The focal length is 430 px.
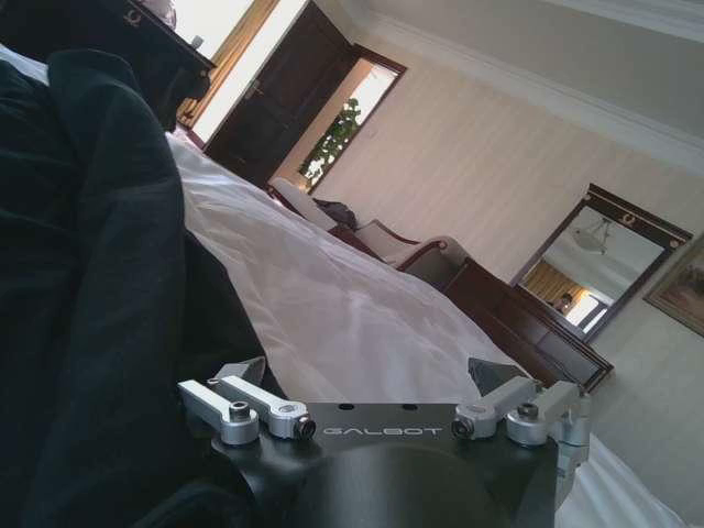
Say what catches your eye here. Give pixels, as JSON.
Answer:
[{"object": "black fabric", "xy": [99, 285]}]

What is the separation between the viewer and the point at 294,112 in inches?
198.56

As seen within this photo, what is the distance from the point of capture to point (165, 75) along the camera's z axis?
2929 millimetres

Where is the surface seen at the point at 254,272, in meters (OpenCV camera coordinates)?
(-0.098, 0.005, 0.457)

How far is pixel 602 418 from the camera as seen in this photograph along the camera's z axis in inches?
113.42

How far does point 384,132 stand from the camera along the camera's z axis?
4.515 metres

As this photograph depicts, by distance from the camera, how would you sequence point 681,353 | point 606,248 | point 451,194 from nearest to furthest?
1. point 681,353
2. point 606,248
3. point 451,194

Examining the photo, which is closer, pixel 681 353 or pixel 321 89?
pixel 681 353

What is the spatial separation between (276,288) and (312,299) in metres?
0.057

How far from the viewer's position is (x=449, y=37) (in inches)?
164.98

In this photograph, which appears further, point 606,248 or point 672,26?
point 606,248

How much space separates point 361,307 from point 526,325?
256.2 cm

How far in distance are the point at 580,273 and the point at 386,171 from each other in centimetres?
205.8

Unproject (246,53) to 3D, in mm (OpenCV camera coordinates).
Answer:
(-1104, -2352, 4694)

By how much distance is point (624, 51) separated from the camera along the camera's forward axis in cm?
271.2

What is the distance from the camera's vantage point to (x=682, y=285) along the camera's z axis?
9.298ft

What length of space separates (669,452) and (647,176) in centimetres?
188.8

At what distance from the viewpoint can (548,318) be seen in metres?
2.792
